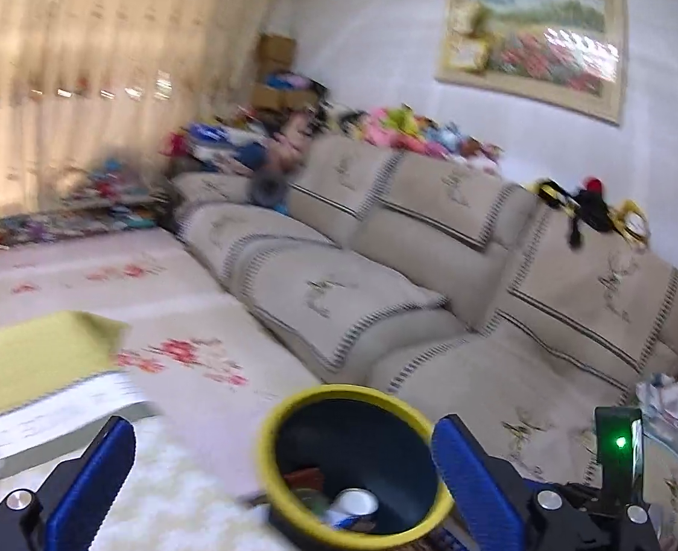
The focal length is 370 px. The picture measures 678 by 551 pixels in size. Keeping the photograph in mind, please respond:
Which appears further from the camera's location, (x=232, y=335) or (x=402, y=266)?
(x=402, y=266)

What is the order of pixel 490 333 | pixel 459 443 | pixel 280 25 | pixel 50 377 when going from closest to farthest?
pixel 459 443 < pixel 50 377 < pixel 490 333 < pixel 280 25

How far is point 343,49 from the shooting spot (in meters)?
2.253

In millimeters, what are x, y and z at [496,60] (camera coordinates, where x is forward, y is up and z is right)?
(1497, 1078, 819)

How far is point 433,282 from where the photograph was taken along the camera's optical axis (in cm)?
150.4

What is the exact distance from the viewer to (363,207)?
1.854 m

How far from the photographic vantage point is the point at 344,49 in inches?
88.32

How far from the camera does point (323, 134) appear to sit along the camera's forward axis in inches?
87.56

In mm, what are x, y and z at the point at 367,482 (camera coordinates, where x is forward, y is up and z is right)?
(499, -310, 52)

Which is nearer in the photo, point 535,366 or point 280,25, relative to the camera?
point 535,366

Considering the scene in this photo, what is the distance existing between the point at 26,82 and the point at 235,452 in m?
2.674

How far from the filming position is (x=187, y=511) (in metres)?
0.218

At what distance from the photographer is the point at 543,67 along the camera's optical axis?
1.326m

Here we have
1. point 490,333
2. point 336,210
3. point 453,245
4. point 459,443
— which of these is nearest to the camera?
point 459,443

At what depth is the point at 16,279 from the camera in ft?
4.352

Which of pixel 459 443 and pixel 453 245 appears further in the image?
pixel 453 245

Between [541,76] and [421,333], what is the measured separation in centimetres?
133.2

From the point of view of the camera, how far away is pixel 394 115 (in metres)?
1.931

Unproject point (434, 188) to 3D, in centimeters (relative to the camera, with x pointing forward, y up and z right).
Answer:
(160.0, 39.3, 43.2)

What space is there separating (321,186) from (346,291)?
99.7 centimetres

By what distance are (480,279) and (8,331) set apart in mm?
1439

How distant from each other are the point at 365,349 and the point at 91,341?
0.817 meters

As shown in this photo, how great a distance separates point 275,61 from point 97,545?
3.066 meters
